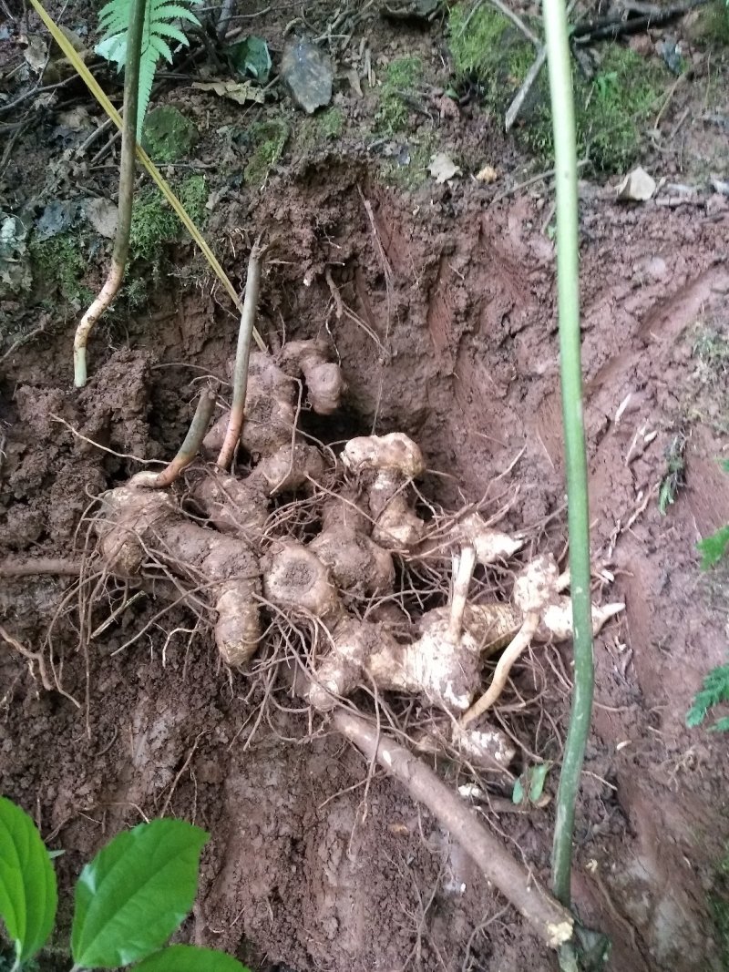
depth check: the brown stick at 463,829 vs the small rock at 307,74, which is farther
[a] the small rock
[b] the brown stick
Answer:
a
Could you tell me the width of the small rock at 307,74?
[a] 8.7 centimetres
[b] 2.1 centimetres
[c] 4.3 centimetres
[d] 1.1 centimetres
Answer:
c
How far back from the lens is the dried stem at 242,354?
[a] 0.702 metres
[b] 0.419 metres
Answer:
a
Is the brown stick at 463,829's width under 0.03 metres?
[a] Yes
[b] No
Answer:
a
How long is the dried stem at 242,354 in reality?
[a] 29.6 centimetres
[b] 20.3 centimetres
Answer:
b
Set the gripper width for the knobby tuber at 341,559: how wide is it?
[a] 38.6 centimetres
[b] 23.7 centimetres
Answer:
b
